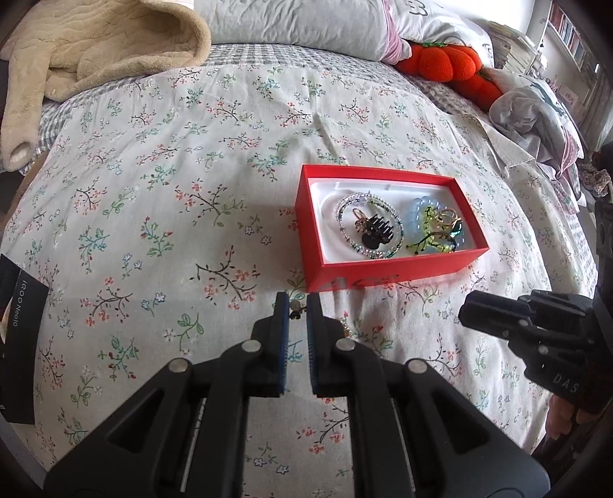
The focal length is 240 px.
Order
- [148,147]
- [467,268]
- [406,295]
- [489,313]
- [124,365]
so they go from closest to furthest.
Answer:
[489,313]
[124,365]
[406,295]
[467,268]
[148,147]

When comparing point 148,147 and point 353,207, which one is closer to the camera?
point 353,207

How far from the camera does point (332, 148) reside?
288 mm

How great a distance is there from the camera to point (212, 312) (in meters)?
0.172

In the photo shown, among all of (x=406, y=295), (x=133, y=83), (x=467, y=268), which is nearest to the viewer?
(x=406, y=295)

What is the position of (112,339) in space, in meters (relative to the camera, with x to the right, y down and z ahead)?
(-0.155, 0.083, 0.141)

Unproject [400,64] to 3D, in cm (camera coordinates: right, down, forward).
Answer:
(35.2, -59.3, 57.0)

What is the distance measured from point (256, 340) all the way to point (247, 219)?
150 mm

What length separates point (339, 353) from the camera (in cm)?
7.3

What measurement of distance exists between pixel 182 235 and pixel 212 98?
26.7cm

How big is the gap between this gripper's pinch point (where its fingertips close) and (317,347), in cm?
5.3

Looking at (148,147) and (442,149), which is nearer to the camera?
(148,147)

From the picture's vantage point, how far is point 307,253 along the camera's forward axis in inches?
7.52

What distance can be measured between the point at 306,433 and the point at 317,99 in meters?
0.444

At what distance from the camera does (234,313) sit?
0.176 meters

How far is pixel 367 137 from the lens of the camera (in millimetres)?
334

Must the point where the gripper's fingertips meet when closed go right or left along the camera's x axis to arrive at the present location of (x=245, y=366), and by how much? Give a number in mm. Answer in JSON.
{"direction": "left", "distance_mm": 17}

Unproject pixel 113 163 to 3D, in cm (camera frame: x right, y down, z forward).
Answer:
(-24.6, -10.5, 23.4)

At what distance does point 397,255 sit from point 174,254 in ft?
0.628

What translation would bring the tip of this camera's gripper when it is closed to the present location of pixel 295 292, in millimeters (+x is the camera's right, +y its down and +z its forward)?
(0, 8, 63)

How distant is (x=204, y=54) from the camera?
0.315 meters

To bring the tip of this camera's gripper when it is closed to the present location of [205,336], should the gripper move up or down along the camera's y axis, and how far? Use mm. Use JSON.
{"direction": "down", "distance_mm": 39}

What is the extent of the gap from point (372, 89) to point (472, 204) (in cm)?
28.0

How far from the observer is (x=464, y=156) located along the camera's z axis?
1.248 ft

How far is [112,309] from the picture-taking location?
0.501ft

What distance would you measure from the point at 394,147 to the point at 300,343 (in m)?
0.320

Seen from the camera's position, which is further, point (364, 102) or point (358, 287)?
point (364, 102)
